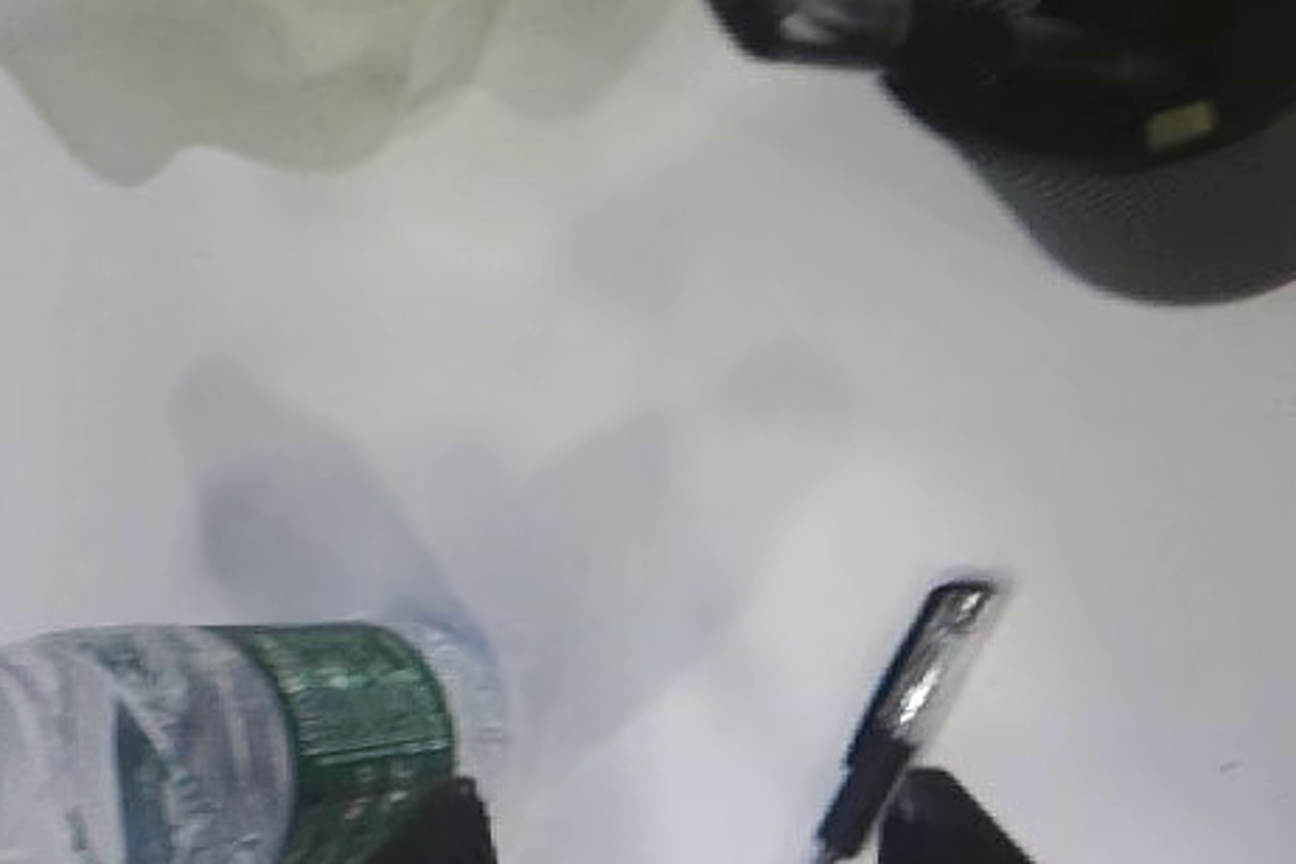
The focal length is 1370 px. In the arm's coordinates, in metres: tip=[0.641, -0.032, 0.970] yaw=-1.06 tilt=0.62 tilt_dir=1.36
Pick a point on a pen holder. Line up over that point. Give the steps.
Pen holder: pixel (1252, 178)
Where the gripper would land: (1078, 618)
Error right in the image: about 0.037 m
Error up in the image: about 0.072 m
Image right, in the arm's axes = (cos(yaw), sin(yaw)) = (cos(-1.06), sin(-1.06)) = (0.489, -0.872)
Image up, in the arm's axes = (-sin(yaw), cos(yaw)) = (0.872, 0.489)
Move = error right * image right + error up * image up = 0.037 * (0.489, -0.872) + 0.072 * (0.872, 0.489) = (0.081, 0.003) m
Goal = tip + move = (0.641, -0.032) + (0.081, 0.003) = (0.722, -0.029) m
Length of the move = sqrt(0.081^2 + 0.003^2) = 0.081 m
Lined up before the move (within 0.02 m)? 0.081 >= 0.02, so no
